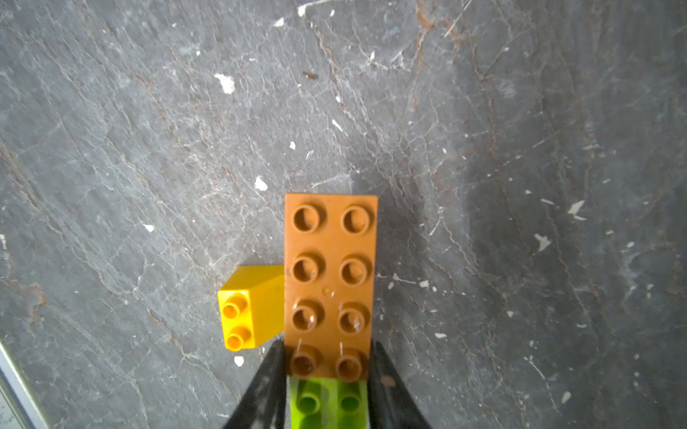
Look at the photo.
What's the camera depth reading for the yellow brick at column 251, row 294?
120 mm
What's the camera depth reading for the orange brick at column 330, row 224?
80 mm
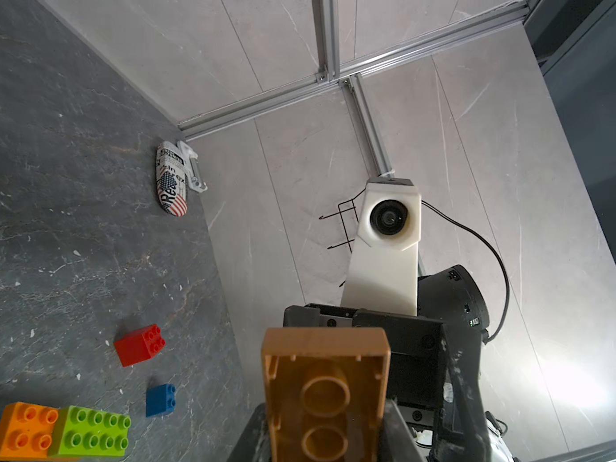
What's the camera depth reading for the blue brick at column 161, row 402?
380 mm
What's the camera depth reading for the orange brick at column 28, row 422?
211 mm
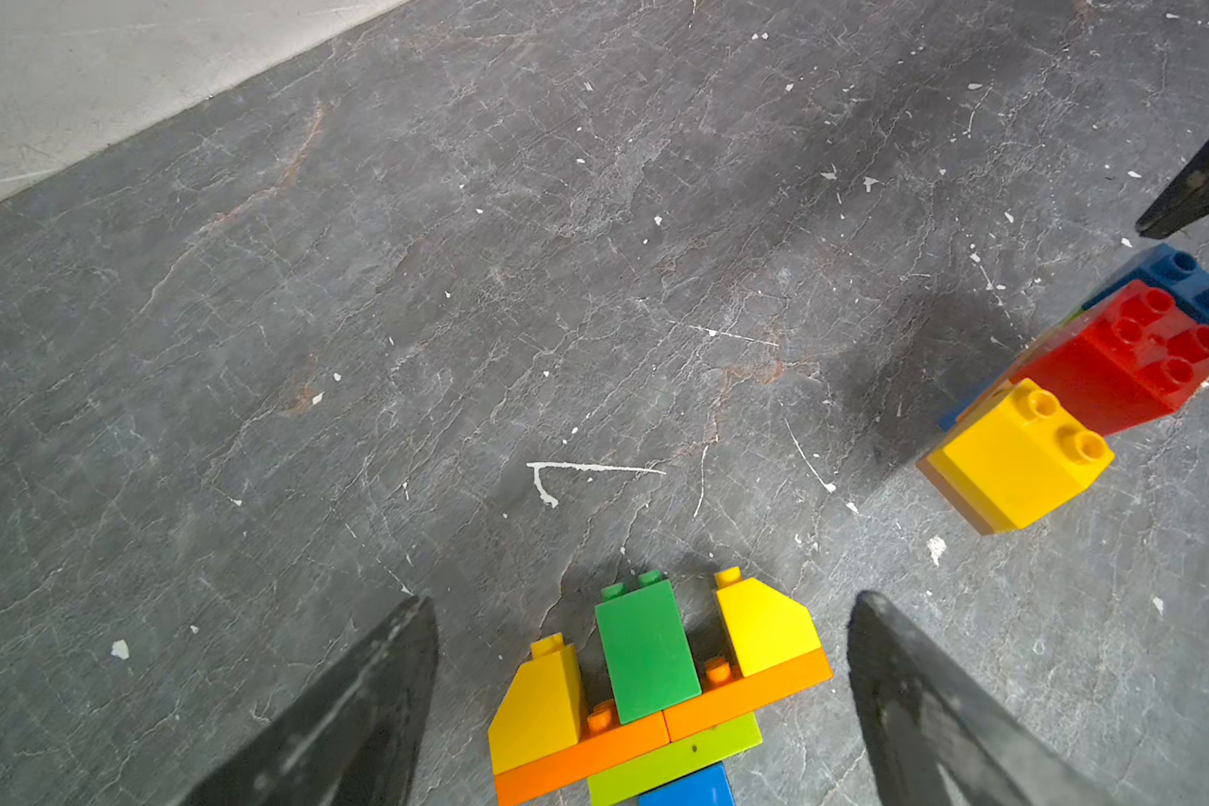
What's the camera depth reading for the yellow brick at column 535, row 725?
177 mm
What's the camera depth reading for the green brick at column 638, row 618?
189 mm
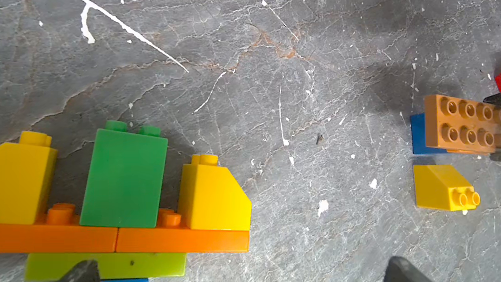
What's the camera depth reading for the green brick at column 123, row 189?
135 mm
